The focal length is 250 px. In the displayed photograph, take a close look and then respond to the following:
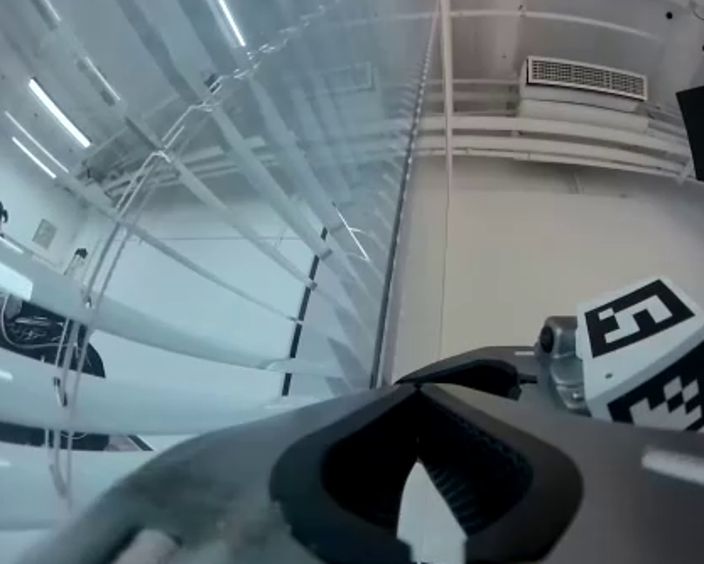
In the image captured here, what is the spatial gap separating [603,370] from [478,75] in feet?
8.563

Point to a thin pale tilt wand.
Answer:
[441, 34]

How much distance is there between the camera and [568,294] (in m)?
1.436

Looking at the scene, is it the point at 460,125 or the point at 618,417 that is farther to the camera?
the point at 460,125

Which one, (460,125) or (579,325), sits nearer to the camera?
(579,325)

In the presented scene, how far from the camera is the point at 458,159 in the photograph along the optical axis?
2114 millimetres

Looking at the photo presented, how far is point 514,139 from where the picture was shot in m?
1.481

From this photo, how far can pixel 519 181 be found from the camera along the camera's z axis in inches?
72.84

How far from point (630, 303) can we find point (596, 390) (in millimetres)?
65

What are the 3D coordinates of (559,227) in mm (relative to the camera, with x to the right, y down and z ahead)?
(1673, -417, 1601)

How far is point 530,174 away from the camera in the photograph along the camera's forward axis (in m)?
1.834

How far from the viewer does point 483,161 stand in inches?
80.06

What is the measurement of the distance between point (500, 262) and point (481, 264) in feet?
0.477

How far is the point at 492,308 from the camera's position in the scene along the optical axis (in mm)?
1587

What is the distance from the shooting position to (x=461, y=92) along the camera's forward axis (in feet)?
5.407

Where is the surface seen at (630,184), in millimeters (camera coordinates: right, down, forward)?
(2718, -905, 1464)

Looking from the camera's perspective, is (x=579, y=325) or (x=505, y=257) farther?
(x=505, y=257)

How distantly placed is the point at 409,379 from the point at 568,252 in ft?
6.949
